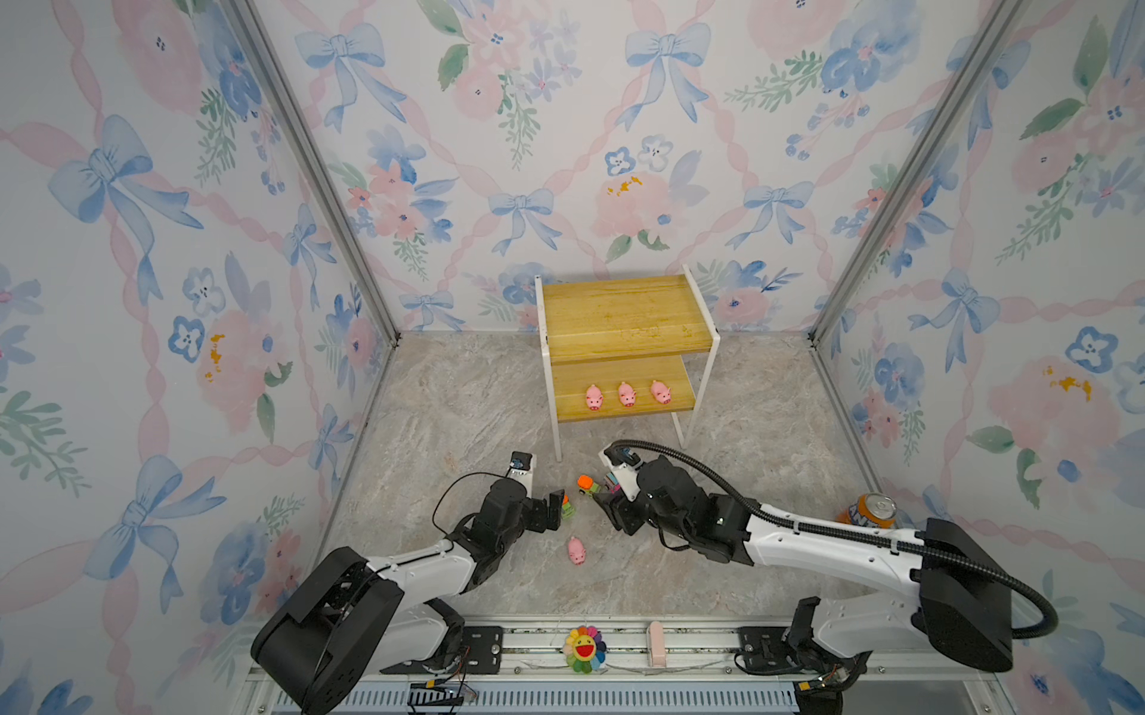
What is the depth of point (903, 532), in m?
0.468
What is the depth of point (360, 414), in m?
1.115
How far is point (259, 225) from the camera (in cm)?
75.8
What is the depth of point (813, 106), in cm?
82.4
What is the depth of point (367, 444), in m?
1.037
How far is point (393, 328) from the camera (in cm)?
123.1
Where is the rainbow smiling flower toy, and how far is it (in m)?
(585, 649), 0.756 m
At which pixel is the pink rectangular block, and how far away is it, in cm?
(657, 628), 75.3 cm
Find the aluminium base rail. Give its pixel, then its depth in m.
(439, 669), 0.675 m
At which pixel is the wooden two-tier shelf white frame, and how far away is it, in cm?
(607, 335), 76.8 cm
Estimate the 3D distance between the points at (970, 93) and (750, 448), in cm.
74.7
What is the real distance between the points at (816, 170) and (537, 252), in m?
0.617
